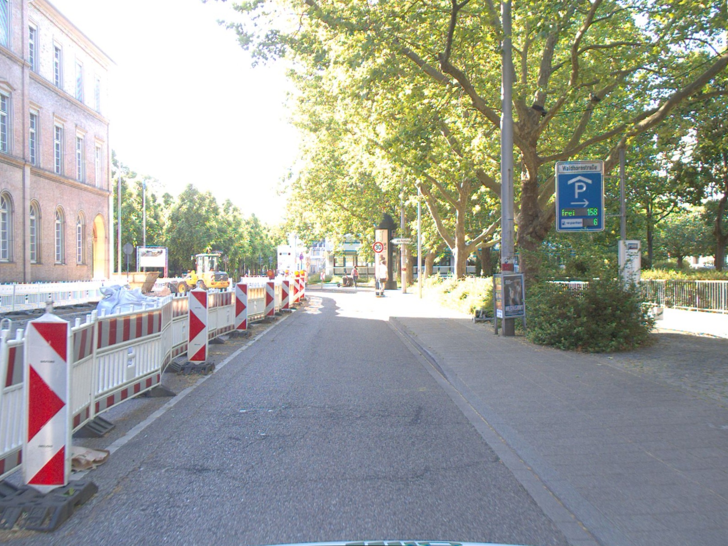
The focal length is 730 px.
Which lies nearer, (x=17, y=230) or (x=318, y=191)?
(x=17, y=230)

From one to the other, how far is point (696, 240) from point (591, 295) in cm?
4549

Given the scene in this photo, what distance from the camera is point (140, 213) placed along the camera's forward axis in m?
70.4

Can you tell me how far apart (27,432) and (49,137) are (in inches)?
1319

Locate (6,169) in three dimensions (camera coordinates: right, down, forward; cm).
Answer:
(-1454, -404, 2986)

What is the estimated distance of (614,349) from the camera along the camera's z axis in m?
12.8

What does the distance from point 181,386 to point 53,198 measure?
2907 cm

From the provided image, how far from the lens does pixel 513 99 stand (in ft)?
51.5

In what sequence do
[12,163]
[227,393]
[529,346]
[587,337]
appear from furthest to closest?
[12,163]
[529,346]
[587,337]
[227,393]

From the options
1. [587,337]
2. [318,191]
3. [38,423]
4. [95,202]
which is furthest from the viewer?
[318,191]

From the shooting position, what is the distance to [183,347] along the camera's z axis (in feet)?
39.3

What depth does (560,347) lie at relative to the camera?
520 inches

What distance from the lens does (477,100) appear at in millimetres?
16180

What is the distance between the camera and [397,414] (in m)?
8.06

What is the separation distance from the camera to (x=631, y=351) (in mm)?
12990

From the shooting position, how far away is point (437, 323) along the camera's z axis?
65.9 feet

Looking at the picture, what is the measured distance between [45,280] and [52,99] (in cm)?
838

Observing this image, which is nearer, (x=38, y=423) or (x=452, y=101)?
(x=38, y=423)

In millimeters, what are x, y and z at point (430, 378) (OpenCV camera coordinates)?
(963, 1461, 10688)

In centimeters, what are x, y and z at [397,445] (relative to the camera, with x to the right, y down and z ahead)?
(30, 147, 660)

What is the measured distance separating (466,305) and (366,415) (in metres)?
17.1

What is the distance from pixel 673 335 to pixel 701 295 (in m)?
8.30

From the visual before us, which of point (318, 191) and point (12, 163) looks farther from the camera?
point (318, 191)
